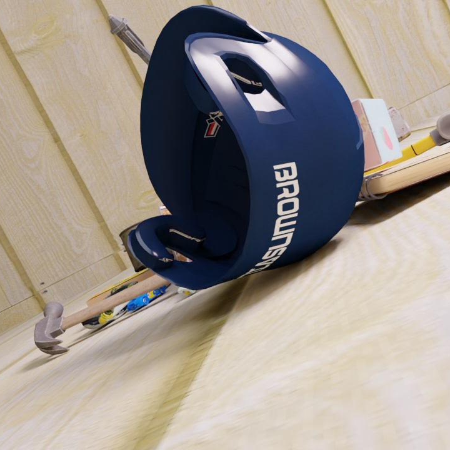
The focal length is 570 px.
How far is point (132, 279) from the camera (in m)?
0.947
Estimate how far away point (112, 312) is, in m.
0.848
